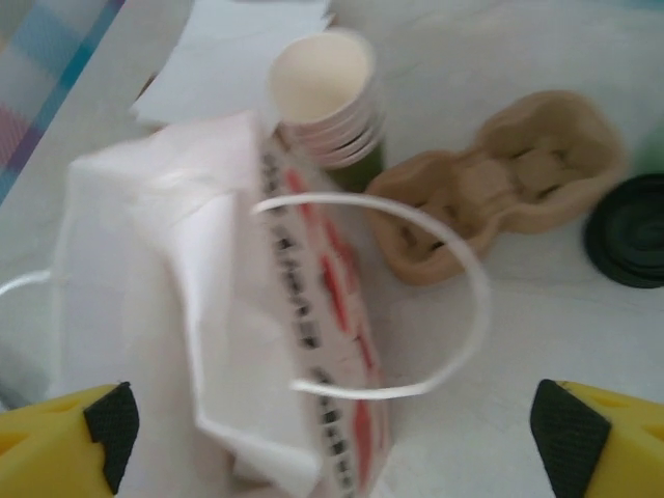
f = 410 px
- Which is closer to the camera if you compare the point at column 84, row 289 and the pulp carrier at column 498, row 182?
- the point at column 84, row 289
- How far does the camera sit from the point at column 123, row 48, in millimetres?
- 662 millimetres
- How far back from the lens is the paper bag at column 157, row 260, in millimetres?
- 288 millimetres
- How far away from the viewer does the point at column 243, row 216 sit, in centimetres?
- 18.8 centimetres
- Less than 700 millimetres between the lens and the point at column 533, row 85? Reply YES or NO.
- YES
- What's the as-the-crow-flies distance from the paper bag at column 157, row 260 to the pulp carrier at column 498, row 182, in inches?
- 10.9 inches
